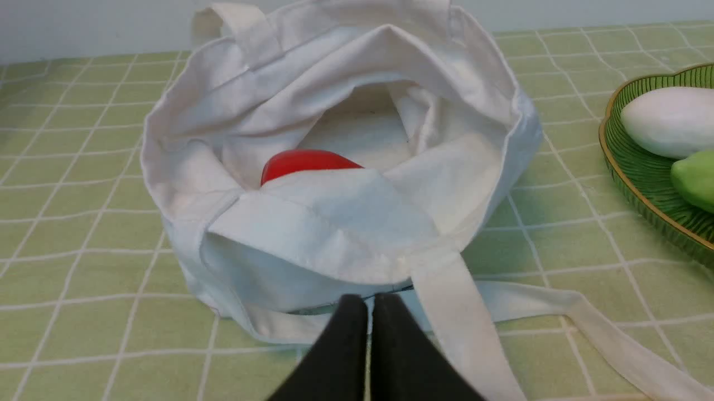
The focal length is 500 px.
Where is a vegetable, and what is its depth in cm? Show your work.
Pixel: (667, 117)
Edge pixels: (667, 88), (667, 156)
Span in the image = 156 - 88 = 68 px
Real span ≈ 4.7 cm
Distance from the camera = focal length * real span / span in the image = 500 * 4.7 / 68 = 34.6 cm
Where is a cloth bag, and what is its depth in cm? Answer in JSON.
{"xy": [313, 237], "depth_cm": 24.0}
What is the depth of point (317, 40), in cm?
33.9
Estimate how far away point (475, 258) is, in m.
0.315
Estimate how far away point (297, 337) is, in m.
0.265
